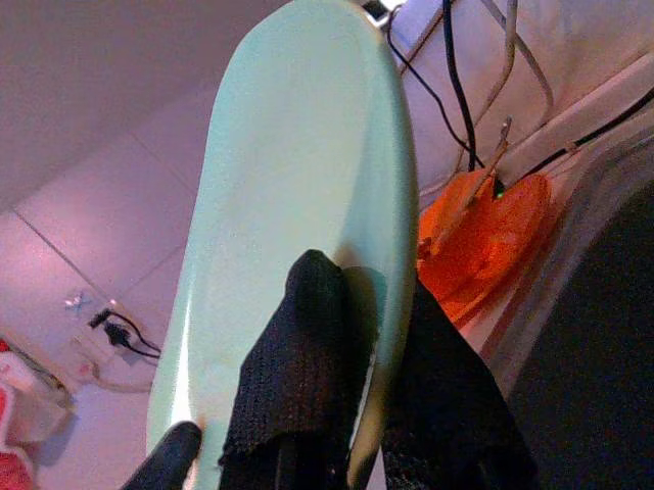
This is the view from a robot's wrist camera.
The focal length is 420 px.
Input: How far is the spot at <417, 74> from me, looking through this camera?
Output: 493 mm
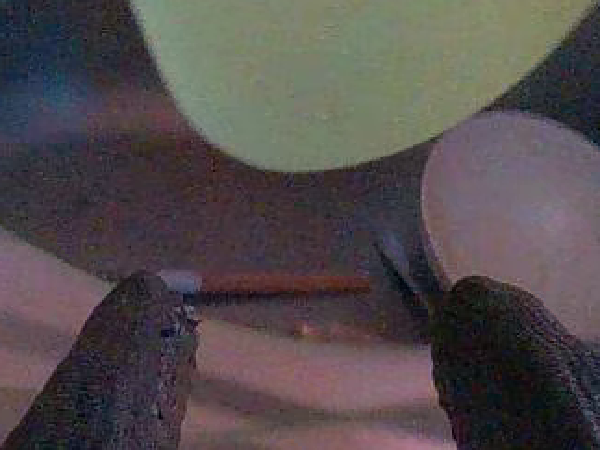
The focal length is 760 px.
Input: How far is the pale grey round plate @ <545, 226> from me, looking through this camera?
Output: 528 mm
